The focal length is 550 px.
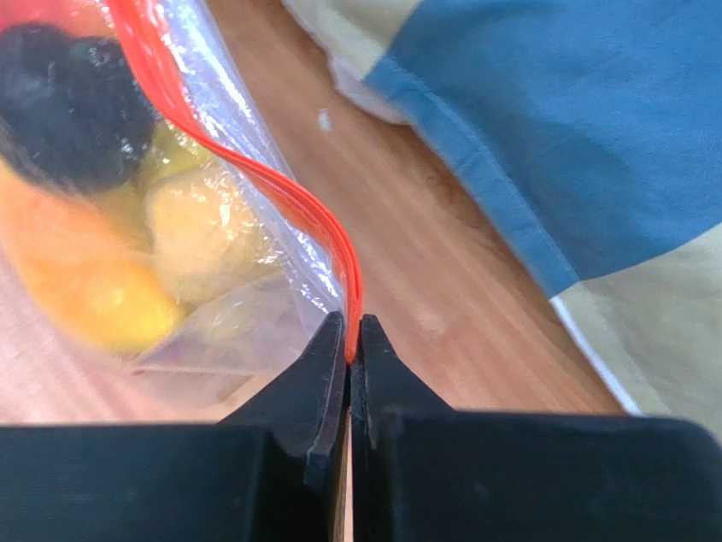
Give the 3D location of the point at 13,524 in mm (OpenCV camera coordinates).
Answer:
(-20, 14, 31)

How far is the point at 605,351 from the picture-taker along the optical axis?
0.987ft

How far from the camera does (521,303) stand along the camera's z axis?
14.27 inches

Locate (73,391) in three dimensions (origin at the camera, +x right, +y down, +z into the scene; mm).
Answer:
(-158, 66, 299)

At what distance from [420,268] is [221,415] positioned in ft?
0.491

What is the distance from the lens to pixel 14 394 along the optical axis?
0.293m

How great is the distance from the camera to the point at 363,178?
35.6 centimetres

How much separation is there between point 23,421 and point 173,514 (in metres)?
0.319

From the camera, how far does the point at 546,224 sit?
0.291 m

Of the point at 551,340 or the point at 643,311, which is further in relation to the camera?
the point at 551,340

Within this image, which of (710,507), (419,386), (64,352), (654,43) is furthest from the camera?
(64,352)

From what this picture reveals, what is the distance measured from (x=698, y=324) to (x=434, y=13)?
19.1cm

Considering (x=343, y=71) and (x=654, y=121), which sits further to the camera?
(x=343, y=71)

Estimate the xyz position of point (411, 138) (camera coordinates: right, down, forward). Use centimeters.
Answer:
(3.3, -8.8, 36.7)

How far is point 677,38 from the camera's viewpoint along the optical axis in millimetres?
234

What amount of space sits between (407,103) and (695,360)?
7.58 inches

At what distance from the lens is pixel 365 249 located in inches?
13.68

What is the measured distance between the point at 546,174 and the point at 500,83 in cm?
5.0

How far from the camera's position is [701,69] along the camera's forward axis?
9.21 inches

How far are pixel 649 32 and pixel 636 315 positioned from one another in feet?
0.434

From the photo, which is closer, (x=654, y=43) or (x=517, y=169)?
(x=654, y=43)

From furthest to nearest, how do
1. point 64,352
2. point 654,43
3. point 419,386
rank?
point 64,352
point 654,43
point 419,386

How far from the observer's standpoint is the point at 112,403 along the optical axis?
30.2 centimetres
